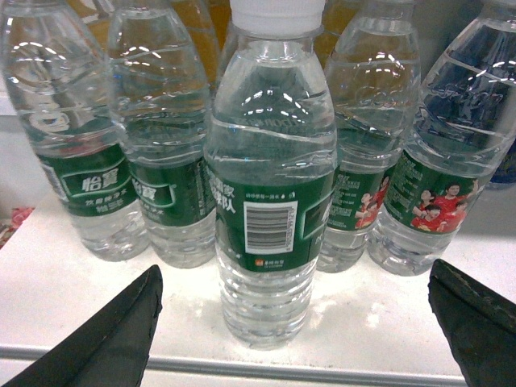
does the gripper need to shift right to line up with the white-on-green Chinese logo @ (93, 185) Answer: No.
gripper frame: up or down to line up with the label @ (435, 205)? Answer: Down.
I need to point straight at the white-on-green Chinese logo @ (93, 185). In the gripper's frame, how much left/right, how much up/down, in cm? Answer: Left: 13.2 centimeters, down: 3.4 centimeters.
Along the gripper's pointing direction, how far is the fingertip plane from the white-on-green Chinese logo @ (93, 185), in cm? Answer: 12.5 centimeters.
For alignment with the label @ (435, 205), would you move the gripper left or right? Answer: Right.
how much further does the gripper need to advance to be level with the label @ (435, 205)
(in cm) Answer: 11.7 centimeters.
